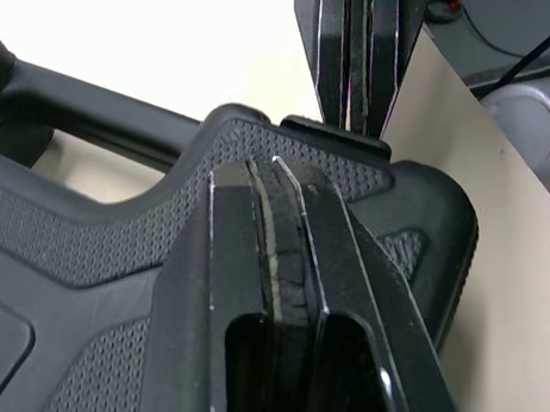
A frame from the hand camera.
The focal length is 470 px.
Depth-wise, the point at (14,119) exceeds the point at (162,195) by 5.6 cm.
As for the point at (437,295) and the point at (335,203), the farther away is the point at (437,295).
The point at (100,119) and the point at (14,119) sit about 4.0 cm from each other.
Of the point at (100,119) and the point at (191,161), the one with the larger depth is the point at (100,119).
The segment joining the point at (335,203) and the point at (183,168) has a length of 5.3 cm.
